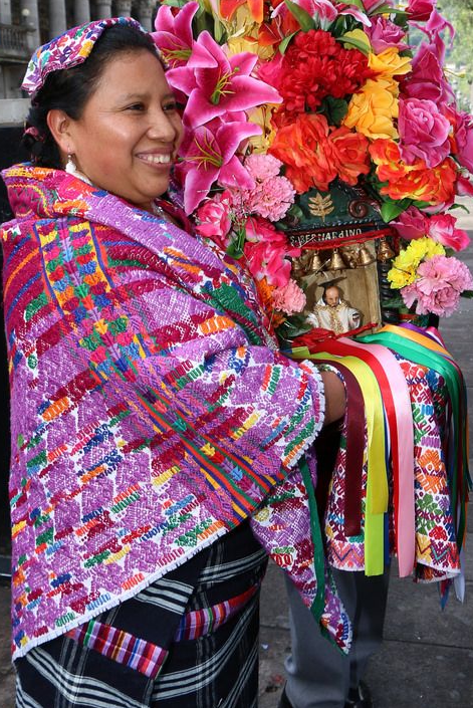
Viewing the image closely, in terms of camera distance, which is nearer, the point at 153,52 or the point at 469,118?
the point at 153,52

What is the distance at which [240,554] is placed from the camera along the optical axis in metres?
1.58

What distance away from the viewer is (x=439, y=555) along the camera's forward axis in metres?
1.73

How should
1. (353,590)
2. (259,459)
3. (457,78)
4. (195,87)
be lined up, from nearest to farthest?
(259,459), (195,87), (457,78), (353,590)

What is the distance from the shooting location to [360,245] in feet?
5.97

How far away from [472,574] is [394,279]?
2303mm

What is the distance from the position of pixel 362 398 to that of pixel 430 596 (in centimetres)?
225

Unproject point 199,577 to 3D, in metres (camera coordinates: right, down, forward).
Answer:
(-0.07, 0.39, 1.51)

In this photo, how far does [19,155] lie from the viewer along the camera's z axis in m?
3.17

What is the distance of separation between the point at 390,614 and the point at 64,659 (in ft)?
7.17

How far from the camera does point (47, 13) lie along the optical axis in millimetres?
43505

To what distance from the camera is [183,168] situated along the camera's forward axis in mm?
1722

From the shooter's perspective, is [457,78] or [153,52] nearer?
[153,52]

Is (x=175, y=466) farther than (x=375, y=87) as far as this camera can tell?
No

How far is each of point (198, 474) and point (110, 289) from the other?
340 mm

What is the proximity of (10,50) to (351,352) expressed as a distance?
1537 inches

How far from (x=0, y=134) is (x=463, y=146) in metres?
1.96

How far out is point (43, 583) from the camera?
154 centimetres

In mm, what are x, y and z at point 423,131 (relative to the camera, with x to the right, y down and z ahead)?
(377, -451, 1728)

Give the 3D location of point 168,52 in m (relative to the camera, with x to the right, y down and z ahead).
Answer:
(-0.14, -0.61, 1.72)

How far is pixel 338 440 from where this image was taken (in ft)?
5.63

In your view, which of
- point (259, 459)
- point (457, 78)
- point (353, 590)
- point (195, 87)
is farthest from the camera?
point (353, 590)

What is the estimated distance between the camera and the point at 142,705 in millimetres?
1511
